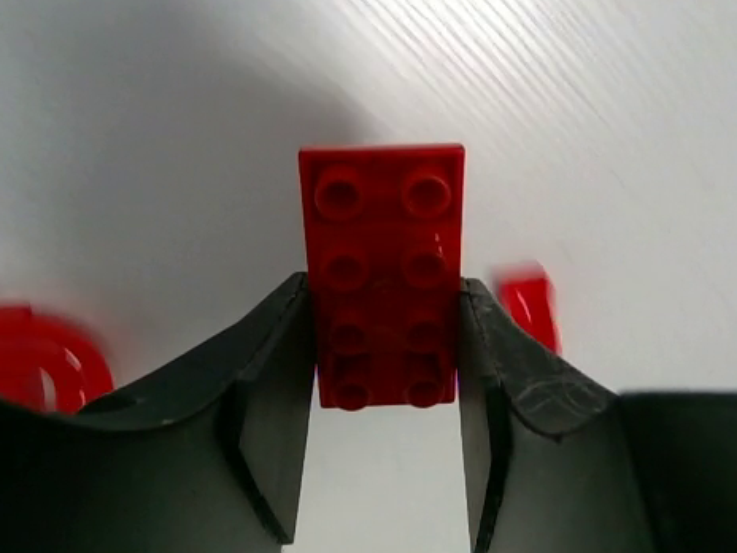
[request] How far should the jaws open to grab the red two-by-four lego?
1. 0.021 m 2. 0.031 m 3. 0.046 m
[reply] 2
